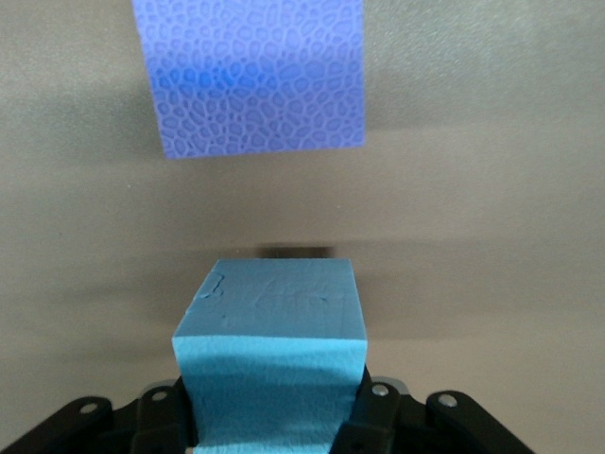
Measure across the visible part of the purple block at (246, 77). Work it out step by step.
True size ~ 5.9 cm
Edge pixels: (149, 79), (363, 75)
Size in pixels = sqrt((363 - 149)**2 + (79 - 75)**2) = 214 px
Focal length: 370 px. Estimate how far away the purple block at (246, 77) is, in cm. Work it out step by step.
Depth = focal length * true size / size in pixels = 370 * 5.9 / 214 = 10.2 cm
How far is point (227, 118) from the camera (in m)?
0.104
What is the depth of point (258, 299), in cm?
12.8
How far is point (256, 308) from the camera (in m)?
0.122
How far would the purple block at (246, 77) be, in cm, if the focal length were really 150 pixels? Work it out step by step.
Depth = focal length * true size / size in pixels = 150 * 5.9 / 214 = 4.1 cm
